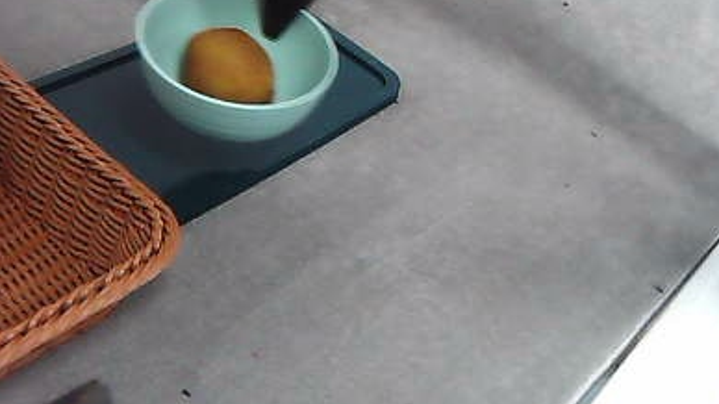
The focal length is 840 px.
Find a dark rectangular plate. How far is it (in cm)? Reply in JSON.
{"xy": [193, 169], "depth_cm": 56.9}
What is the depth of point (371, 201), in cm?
58.7
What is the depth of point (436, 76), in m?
0.71
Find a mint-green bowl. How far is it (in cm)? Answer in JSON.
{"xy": [304, 56], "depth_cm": 59.5}
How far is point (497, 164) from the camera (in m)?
0.65
